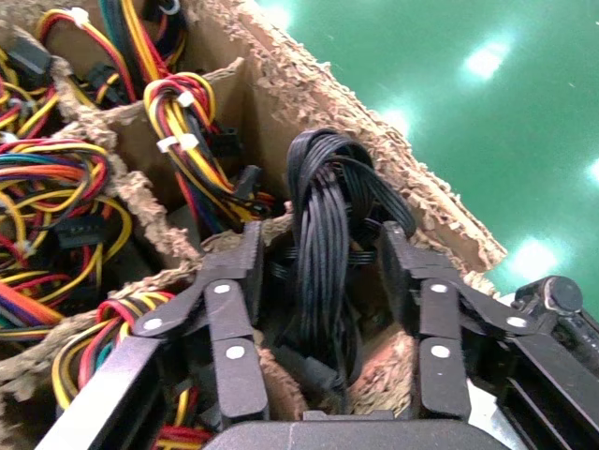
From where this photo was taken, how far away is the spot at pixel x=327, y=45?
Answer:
about 1631 mm
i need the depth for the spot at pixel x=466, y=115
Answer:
about 1649 mm
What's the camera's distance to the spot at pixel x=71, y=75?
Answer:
about 215 mm
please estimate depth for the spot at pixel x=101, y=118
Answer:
about 197 mm
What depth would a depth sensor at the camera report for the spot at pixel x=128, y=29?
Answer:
about 199 mm
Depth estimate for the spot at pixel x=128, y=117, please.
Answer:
about 200 mm
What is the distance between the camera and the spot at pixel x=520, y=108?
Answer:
about 1741 mm
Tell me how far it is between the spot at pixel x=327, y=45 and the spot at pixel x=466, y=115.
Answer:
about 626 mm
